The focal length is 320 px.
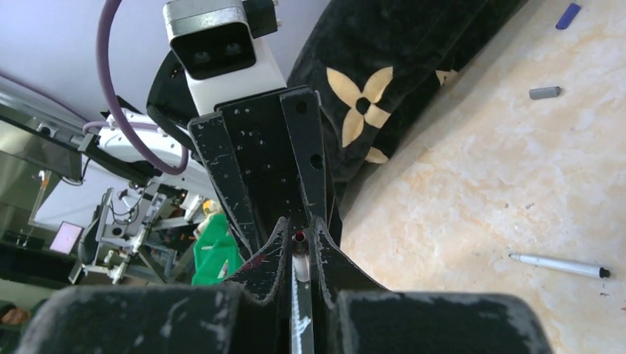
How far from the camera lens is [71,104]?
78.5 cm

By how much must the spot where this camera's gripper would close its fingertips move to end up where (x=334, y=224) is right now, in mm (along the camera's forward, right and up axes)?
(81, 19, -12)

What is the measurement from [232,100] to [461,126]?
40.4 cm

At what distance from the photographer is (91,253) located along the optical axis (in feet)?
2.233

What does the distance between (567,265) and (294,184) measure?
291mm

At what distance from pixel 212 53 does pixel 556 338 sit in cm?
37.7

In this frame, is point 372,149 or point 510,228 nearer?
point 510,228

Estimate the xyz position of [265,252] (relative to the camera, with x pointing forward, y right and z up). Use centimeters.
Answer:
(9.8, -1.5, -2.3)

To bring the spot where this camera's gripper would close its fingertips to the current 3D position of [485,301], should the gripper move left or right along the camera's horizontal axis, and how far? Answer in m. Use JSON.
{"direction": "right", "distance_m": 0.023}

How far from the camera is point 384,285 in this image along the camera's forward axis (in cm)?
48.6

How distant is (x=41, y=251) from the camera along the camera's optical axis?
3.549m

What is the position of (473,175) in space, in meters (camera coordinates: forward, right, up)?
(0.438, 0.221, 0.006)

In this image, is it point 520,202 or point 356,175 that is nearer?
point 520,202

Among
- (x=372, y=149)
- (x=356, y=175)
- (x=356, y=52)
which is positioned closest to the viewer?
(x=356, y=52)

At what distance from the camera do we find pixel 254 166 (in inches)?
7.60

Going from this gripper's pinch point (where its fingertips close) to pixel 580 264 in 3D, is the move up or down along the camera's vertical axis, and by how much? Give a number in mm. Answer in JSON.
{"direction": "down", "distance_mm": 60}

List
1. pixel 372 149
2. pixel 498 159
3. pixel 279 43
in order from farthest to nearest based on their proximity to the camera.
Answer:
1. pixel 279 43
2. pixel 372 149
3. pixel 498 159

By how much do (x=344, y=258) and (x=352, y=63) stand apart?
1.502ft

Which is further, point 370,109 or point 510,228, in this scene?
point 370,109

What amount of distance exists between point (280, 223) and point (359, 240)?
0.463 metres

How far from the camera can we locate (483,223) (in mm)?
399

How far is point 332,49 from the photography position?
520 millimetres

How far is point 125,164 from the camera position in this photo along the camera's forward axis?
1.709 ft

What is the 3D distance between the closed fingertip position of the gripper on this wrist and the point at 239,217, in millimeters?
55

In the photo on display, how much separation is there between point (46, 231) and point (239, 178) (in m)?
4.315

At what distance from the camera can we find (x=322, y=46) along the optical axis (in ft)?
1.785

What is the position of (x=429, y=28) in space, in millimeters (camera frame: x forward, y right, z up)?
(455, 167, 217)
